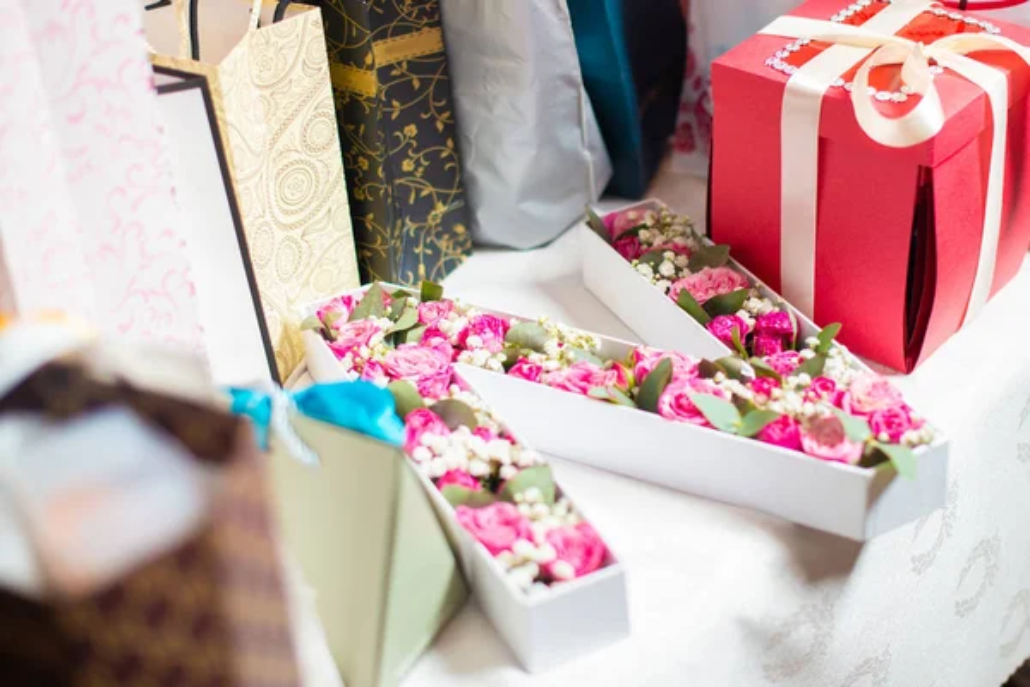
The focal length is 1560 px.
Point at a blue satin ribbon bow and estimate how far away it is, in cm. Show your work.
Location: (321, 407)
Endpoints: (232, 411), (402, 421)
Apparent size = sqrt((402 - 232)^2 + (421 - 411)^2) = 170 px
Actual size ≈ 9.5 cm
Distance from the camera = focal length * actual size / apparent size = 1560 * 9.5 / 170 = 87.2 cm
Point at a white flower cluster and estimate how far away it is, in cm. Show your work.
Location: (471, 455)
Endpoints: (412, 450), (538, 459)
Apparent size = sqrt((538 - 412)^2 + (459 - 450)^2) = 126 px
Actual size ≈ 7.8 cm
Distance from the camera = focal length * actual size / apparent size = 1560 * 7.8 / 126 = 96.6 cm
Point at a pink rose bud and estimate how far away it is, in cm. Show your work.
Location: (495, 526)
Endpoints: (457, 516), (531, 535)
Apparent size = sqrt((531 - 457)^2 + (535 - 516)^2) = 76 px
Actual size ≈ 4.5 cm
Distance from the camera = focal length * actual size / apparent size = 1560 * 4.5 / 76 = 92.4 cm
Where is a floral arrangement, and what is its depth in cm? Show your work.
Location: (648, 378)
Endpoints: (318, 327), (931, 430)
Apparent size = sqrt((931 - 318)^2 + (430 - 327)^2) = 622 px
Actual size ≈ 41.1 cm
Distance from the camera = focal length * actual size / apparent size = 1560 * 41.1 / 622 = 103.1 cm
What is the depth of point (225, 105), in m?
1.05
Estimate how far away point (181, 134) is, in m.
1.02
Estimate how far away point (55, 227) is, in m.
0.90
